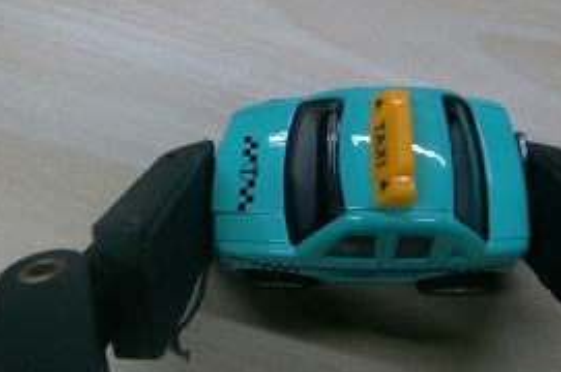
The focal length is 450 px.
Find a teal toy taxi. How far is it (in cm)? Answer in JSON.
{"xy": [371, 176], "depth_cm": 7.1}
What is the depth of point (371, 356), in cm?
9.9
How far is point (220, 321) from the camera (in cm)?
9.9
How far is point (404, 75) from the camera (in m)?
0.128
